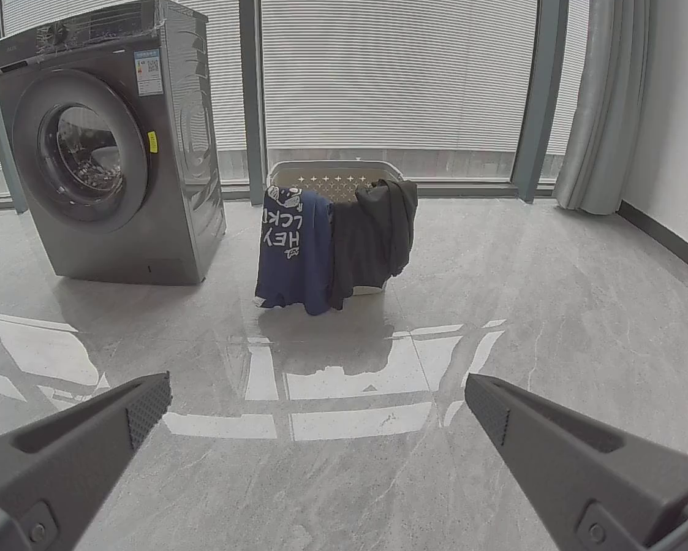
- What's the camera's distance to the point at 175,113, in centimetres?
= 66.8
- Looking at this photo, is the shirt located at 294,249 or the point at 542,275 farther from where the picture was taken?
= point at 542,275
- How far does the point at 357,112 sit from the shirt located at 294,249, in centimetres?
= 97.5
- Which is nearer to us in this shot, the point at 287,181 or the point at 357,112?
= point at 287,181
